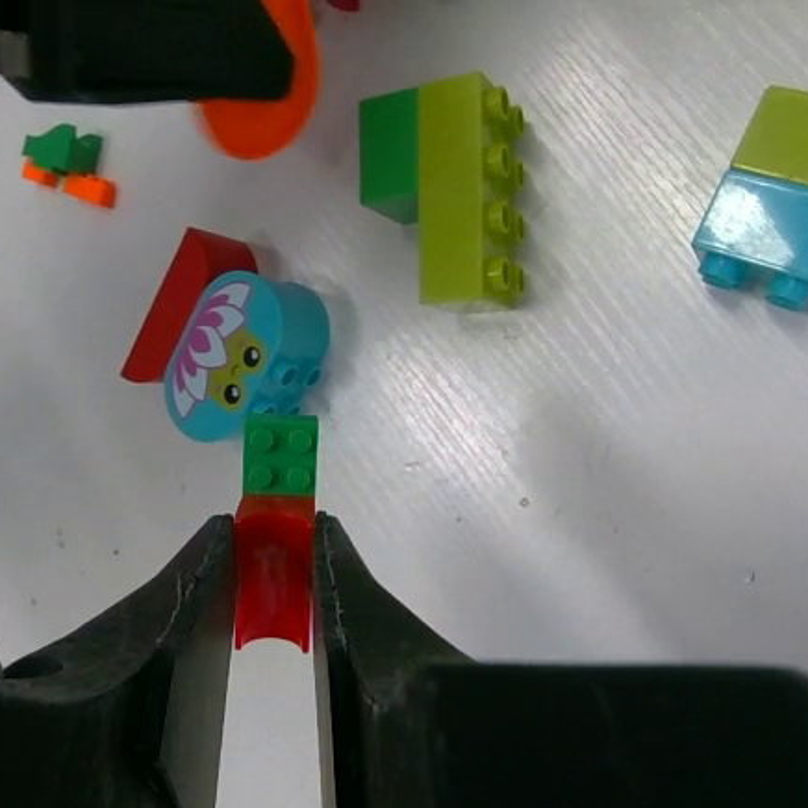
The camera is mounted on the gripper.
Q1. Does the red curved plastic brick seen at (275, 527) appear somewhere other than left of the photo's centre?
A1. no

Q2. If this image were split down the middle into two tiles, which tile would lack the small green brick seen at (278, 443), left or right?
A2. right

